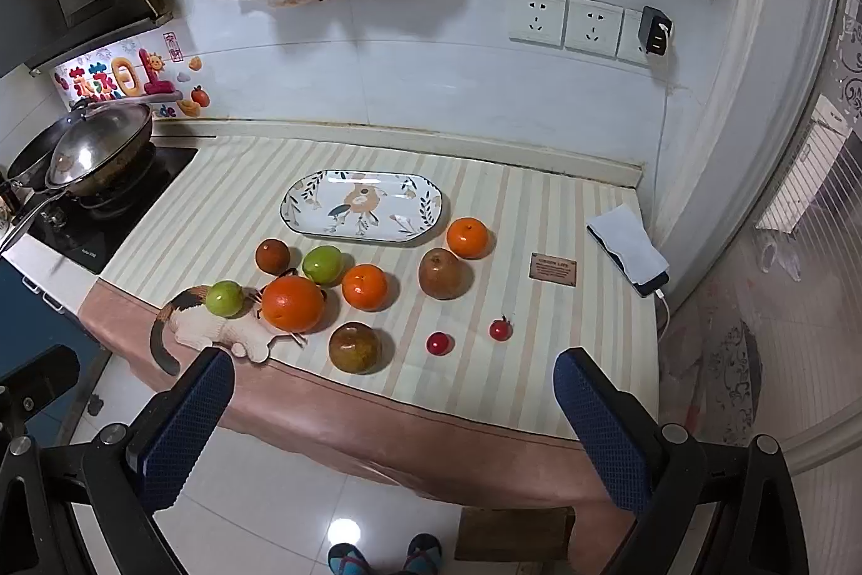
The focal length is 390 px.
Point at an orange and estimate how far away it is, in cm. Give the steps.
Position in the image: (366, 285)
Endpoints: (341, 287), (388, 287)
Apparent size = 388 - 341 = 47 px
Physical size ~ 6.3 cm
Distance from the camera = focal length * physical size / apparent size = 390 * 6.3 / 47 = 52.3 cm
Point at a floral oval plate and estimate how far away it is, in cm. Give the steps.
Position in the image: (366, 206)
Endpoints: (282, 199), (440, 211)
Apparent size = sqrt((440 - 282)**2 + (211 - 199)**2) = 158 px
Physical size ~ 28.1 cm
Distance from the camera = focal length * physical size / apparent size = 390 * 28.1 / 158 = 69.4 cm
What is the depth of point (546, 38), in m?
0.516
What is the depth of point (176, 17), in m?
0.658
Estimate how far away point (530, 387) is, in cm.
44.4
